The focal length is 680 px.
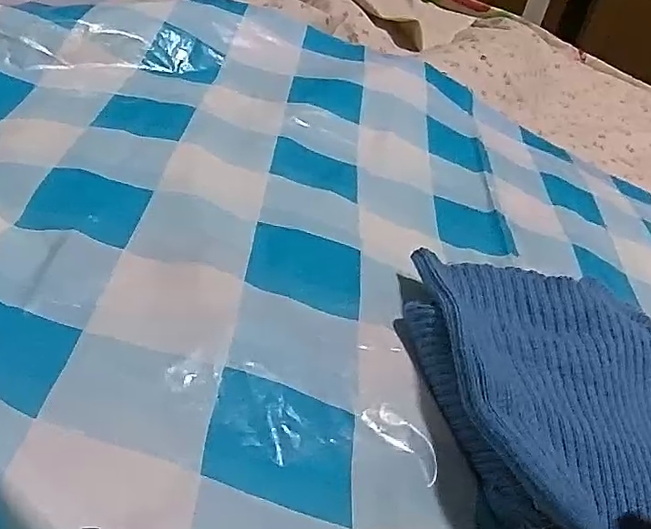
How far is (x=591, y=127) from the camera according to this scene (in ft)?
2.768

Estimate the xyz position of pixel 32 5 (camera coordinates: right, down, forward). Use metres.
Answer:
(-0.216, -0.213, 0.473)

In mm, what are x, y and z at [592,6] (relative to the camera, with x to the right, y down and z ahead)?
(1178, -1128, 2624)

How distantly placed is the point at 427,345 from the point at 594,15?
281.6 cm

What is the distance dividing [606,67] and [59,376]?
1.342 meters

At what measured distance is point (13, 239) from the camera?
0.911ft

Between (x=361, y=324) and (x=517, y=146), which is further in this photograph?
(x=517, y=146)

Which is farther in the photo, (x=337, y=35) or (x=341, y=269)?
(x=337, y=35)

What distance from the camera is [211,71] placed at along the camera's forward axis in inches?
19.80

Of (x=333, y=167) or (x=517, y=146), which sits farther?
(x=517, y=146)

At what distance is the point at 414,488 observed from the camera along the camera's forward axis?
0.244 metres

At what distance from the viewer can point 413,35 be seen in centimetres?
82.8

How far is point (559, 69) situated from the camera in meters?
1.006

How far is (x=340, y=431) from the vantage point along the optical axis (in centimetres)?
25.5

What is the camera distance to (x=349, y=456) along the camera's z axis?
0.245m

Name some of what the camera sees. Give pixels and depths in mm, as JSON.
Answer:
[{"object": "folded blue knit sweater", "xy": [622, 414], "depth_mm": 291}, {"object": "blue-and-white checked plastic sheet", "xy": [176, 232], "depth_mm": 320}]

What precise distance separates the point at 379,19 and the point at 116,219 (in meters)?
0.609

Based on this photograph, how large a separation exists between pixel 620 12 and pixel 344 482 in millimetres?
2961
